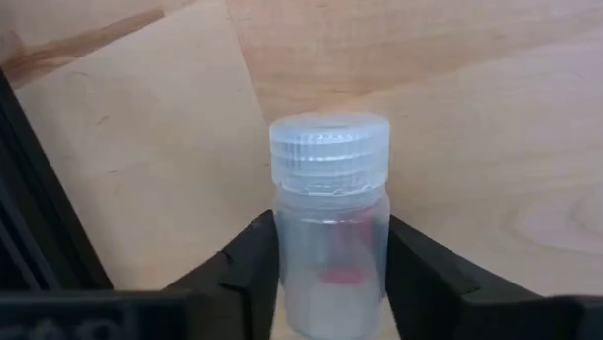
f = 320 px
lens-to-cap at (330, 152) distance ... 8.6 cm.
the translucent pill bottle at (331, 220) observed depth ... 9.0 cm.
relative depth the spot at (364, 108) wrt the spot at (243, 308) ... 3.6 cm.
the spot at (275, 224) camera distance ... 9.6 cm.
